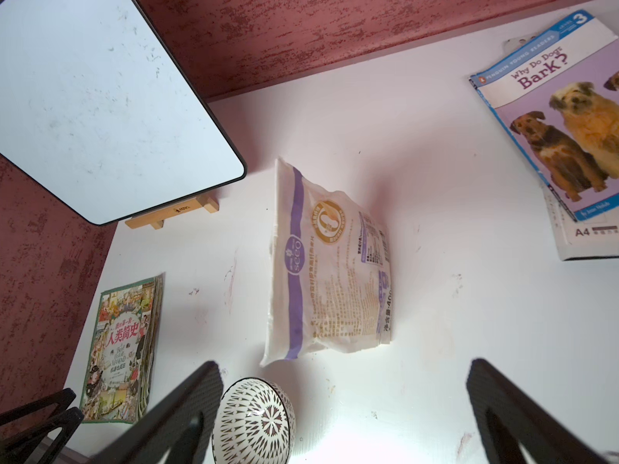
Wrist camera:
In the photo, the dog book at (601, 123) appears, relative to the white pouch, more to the right.
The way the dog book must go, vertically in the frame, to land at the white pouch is down.
